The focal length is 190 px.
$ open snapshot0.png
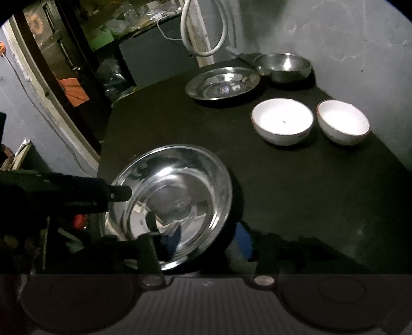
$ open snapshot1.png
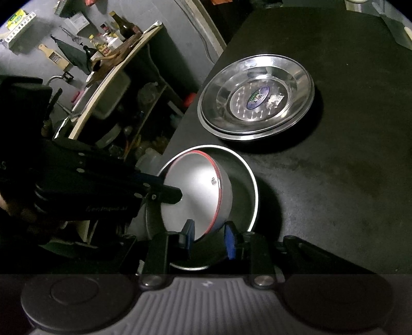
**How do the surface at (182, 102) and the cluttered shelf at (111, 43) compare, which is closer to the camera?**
cluttered shelf at (111, 43)

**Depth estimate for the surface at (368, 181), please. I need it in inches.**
6.3

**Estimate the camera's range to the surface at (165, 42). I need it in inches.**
37.2

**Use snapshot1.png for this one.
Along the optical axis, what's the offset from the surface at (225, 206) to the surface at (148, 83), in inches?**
39.8

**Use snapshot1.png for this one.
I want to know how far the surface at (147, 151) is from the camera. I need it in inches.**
44.9

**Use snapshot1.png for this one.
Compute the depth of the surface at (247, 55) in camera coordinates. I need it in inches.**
13.2

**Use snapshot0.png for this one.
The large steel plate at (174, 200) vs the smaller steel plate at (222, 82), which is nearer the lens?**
large steel plate

